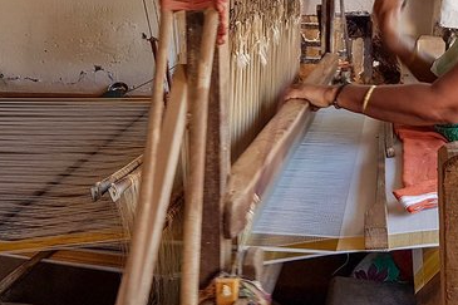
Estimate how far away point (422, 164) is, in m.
1.632
